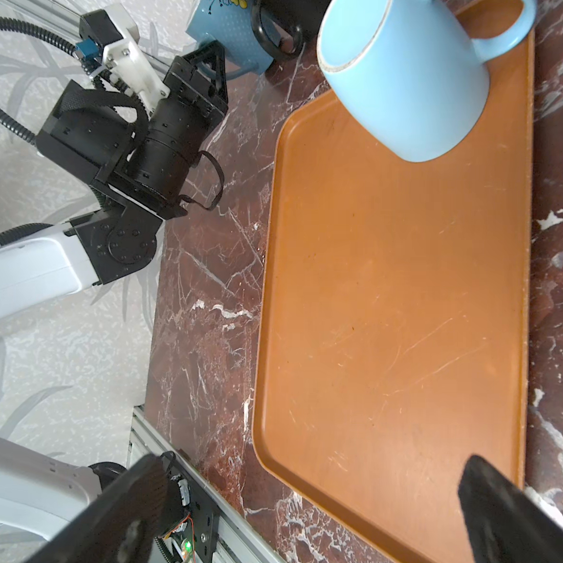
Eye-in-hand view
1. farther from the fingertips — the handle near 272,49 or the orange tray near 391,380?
the handle
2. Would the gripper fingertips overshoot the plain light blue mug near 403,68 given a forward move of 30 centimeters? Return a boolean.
true
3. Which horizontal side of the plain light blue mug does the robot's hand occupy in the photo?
left
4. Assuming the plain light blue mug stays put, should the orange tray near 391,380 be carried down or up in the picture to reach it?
up
